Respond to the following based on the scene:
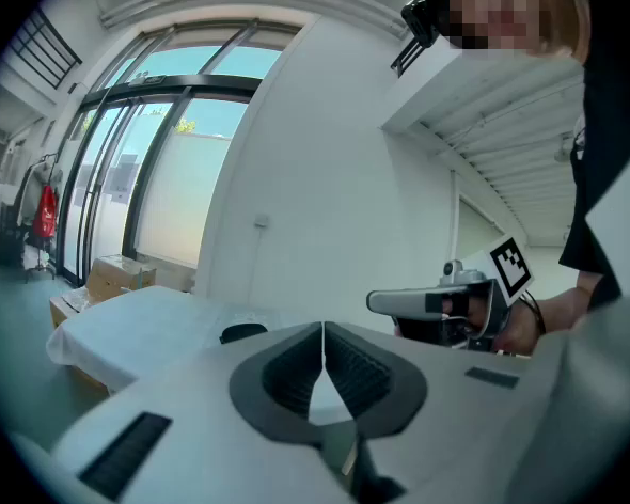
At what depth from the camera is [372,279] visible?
0.97 m

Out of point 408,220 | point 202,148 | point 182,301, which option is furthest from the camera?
point 202,148

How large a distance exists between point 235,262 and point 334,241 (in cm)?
57.7

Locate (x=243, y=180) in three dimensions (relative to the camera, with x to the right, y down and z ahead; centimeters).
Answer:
(-40.3, -39.6, 82.4)

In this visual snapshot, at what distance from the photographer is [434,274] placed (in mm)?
1048

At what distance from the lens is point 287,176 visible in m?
0.85

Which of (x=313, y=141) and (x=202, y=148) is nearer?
(x=313, y=141)

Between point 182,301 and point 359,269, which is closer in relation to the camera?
point 182,301

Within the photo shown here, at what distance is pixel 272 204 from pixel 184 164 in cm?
104.7

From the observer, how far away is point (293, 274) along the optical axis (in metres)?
0.91

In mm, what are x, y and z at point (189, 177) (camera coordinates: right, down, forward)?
(-1069, -613, 1099)

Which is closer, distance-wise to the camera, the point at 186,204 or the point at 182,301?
the point at 182,301

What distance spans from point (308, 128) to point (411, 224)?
916mm

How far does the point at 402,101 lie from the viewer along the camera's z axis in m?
0.88

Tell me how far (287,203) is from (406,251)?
819 mm

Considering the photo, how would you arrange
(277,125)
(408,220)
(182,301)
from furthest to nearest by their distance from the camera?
(408,220) → (277,125) → (182,301)

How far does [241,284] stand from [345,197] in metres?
0.79

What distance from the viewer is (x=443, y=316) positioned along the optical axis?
0.12m

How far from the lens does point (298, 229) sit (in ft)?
2.91

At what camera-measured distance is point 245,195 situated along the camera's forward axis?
83.4cm

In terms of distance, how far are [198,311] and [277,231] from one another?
0.54 metres

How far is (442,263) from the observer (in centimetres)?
105.1

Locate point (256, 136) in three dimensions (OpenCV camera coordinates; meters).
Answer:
(-0.353, -0.681, 0.799)
